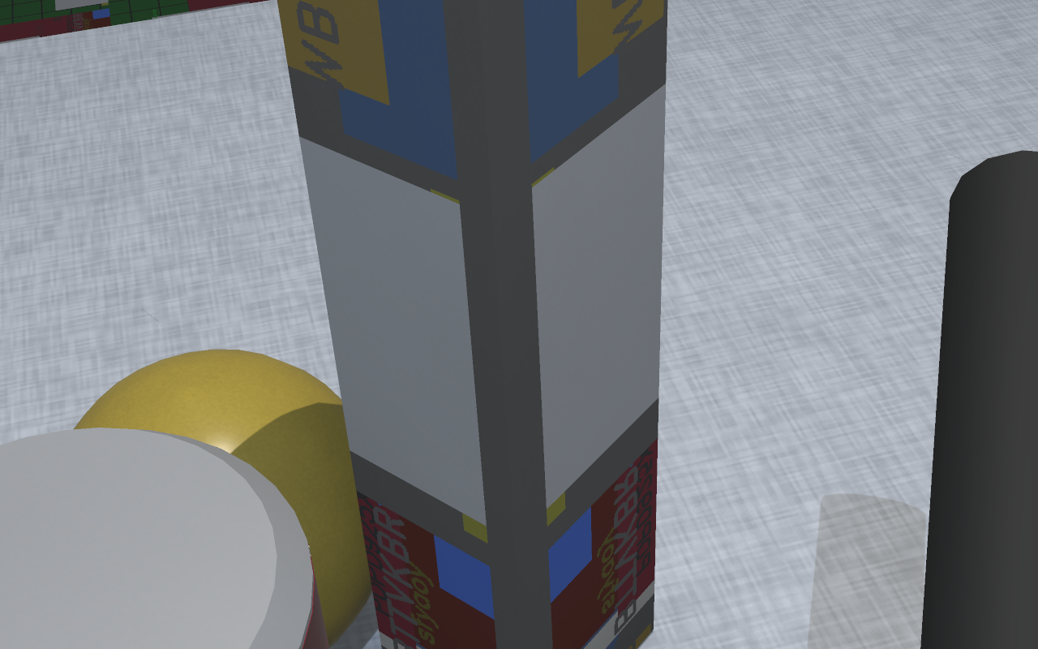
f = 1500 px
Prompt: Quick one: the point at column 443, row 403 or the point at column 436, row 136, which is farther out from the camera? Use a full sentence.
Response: Of the point at column 436, row 136 and the point at column 443, row 403, the more distant from the viewpoint is the point at column 443, row 403.

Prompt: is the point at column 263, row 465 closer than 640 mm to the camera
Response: Yes.

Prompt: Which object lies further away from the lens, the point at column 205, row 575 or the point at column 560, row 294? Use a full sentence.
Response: Between the point at column 560, row 294 and the point at column 205, row 575, the one that lies farther from the camera is the point at column 560, row 294.

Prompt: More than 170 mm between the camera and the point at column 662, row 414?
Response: Yes.

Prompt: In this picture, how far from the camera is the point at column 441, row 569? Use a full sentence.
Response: From the look of it, the point at column 441, row 569 is 280 mm from the camera.

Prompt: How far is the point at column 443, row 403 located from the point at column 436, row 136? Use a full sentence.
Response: The direct distance between the point at column 443, row 403 and the point at column 436, row 136 works out to 54 mm.

